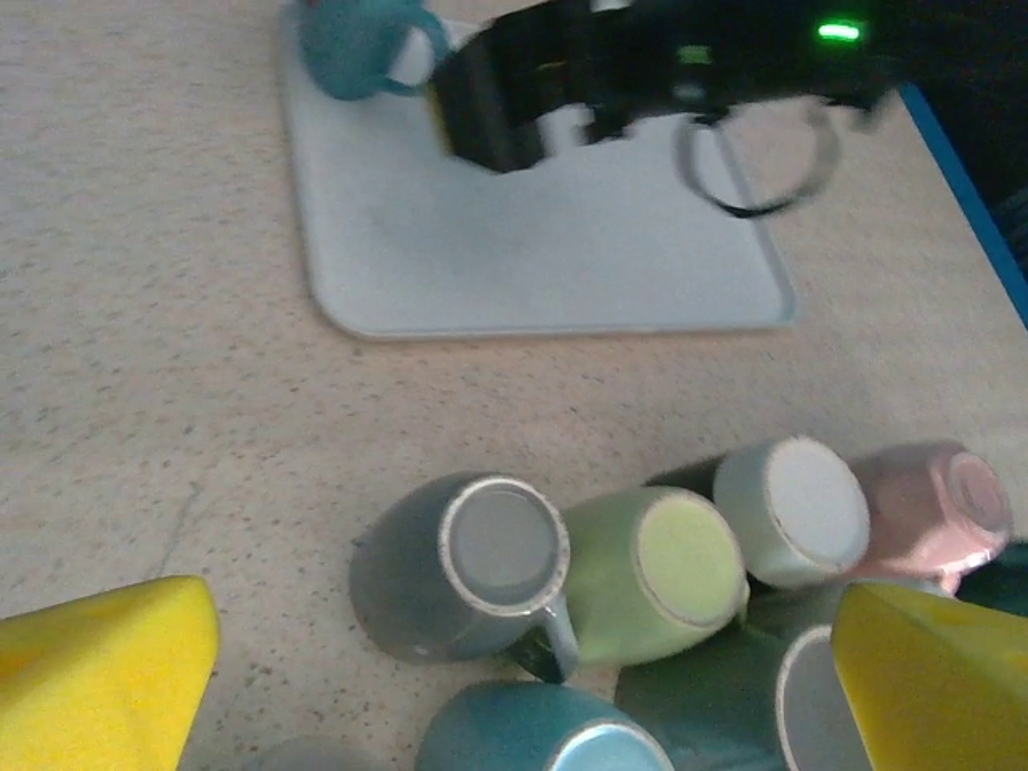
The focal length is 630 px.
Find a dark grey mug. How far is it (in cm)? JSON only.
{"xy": [458, 571], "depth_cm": 22.1}
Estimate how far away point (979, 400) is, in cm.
57.0
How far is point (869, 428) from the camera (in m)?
0.49
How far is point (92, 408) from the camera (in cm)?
28.7
